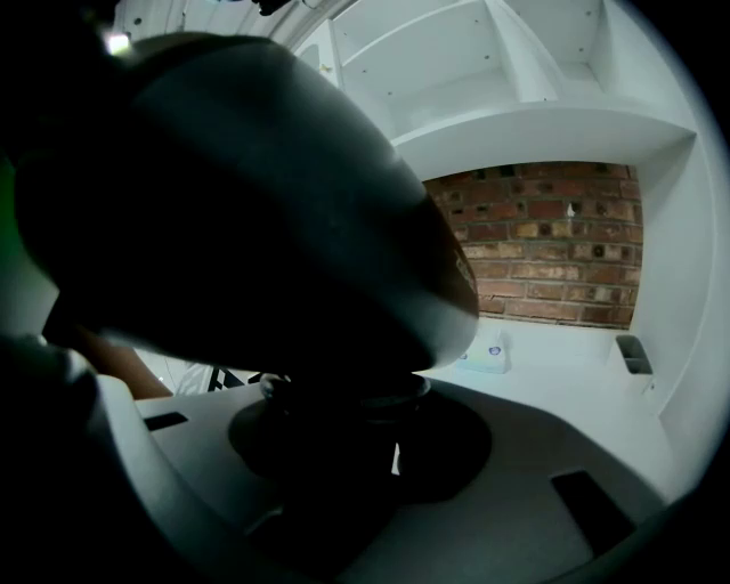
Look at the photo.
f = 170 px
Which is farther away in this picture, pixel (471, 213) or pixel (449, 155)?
pixel (471, 213)
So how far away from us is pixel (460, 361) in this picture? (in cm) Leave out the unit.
37.7
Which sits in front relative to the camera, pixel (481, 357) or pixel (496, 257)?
pixel (481, 357)
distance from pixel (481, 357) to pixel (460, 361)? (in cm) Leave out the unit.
5.4
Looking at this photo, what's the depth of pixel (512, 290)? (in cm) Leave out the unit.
43.4
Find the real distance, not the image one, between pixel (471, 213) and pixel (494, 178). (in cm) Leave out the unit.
12.9
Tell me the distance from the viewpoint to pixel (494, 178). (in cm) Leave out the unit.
38.2
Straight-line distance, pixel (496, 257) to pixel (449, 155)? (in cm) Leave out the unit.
32.6
